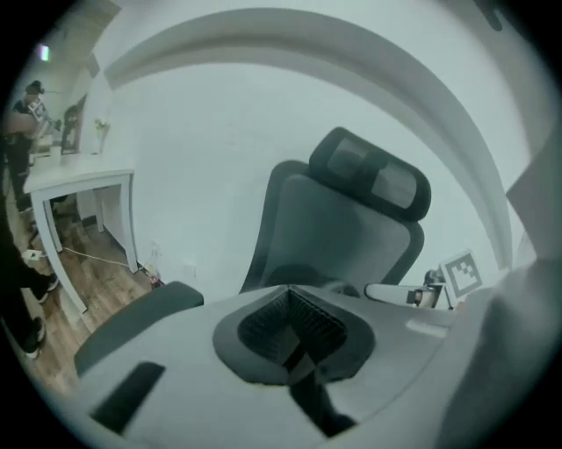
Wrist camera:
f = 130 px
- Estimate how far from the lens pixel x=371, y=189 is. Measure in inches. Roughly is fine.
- Approx. 14 in.
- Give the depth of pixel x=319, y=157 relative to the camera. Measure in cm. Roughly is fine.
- Approx. 31 cm.
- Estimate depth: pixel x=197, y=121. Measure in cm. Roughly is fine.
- Approx. 40 cm.
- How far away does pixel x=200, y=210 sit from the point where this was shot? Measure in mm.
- Approx. 492 mm.
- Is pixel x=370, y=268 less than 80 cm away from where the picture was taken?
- Yes.
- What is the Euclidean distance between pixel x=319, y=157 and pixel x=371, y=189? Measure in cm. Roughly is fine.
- Approx. 19 cm.
